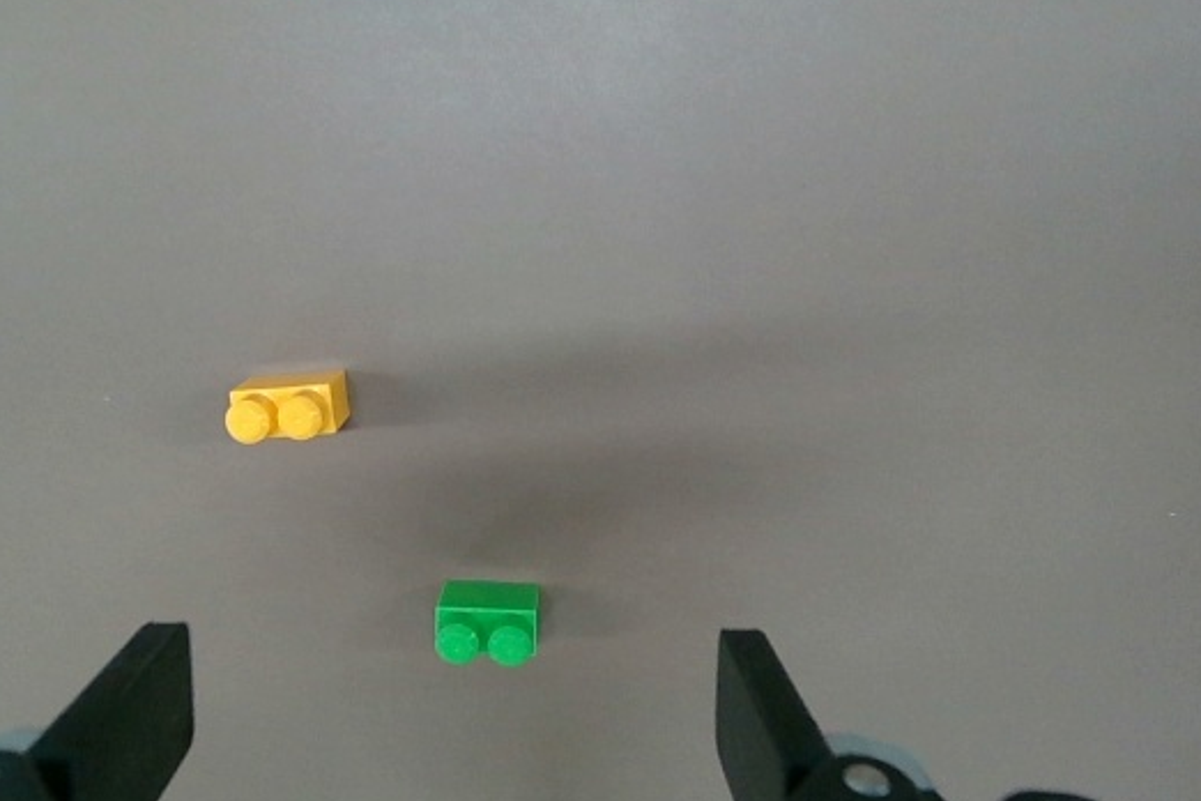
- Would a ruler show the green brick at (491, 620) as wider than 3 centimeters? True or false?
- true
